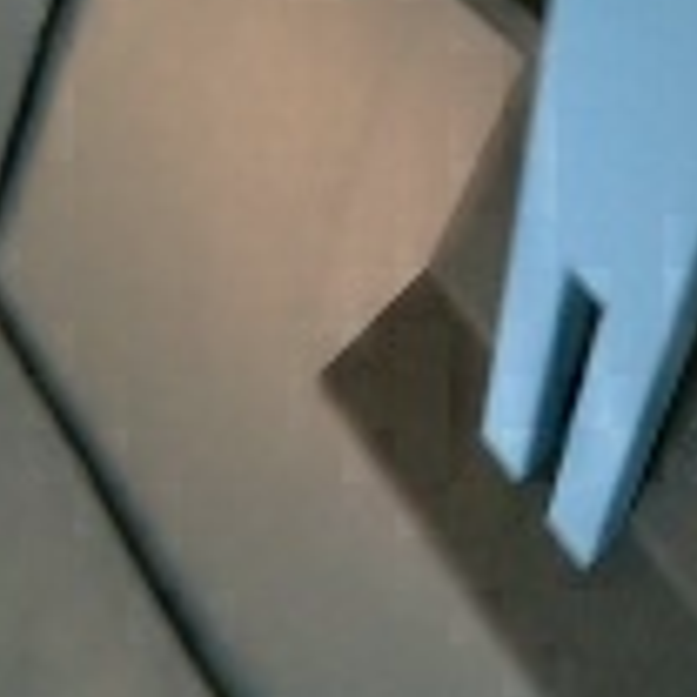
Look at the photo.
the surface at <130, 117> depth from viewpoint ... 38.3 centimetres
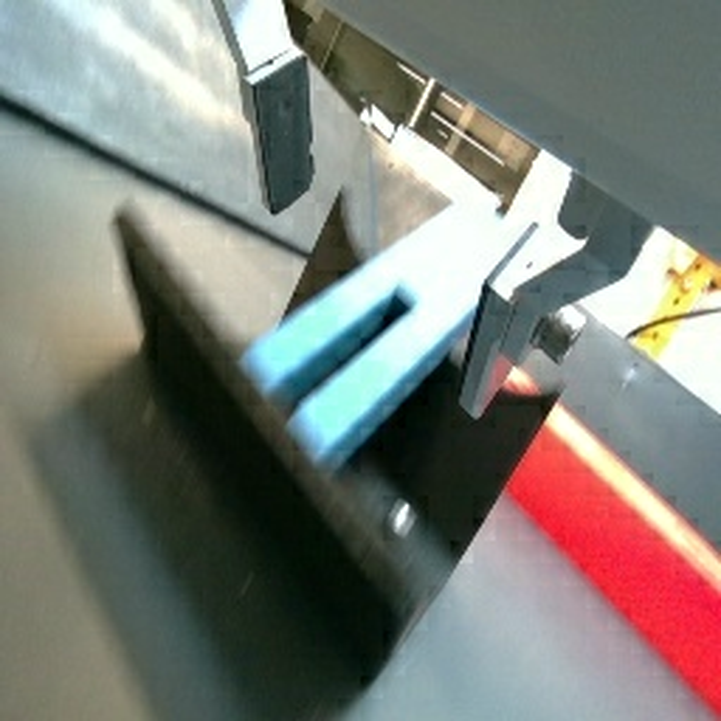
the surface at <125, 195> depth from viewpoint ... 27.1 centimetres
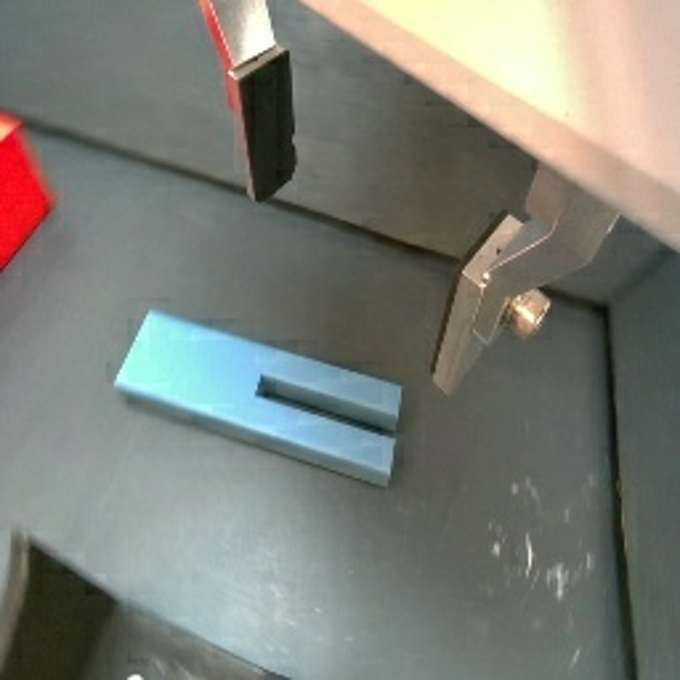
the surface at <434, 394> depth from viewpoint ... 24.0 centimetres
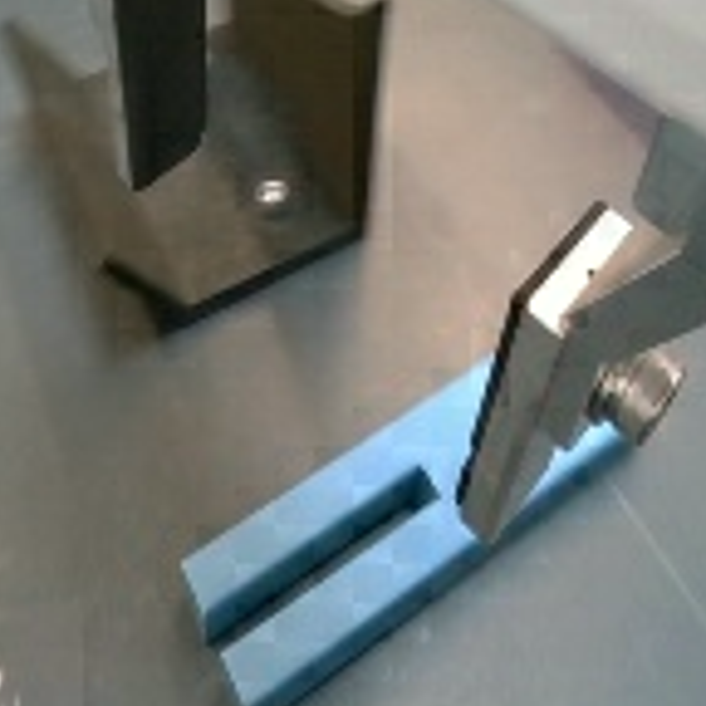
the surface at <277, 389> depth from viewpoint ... 26.8 centimetres
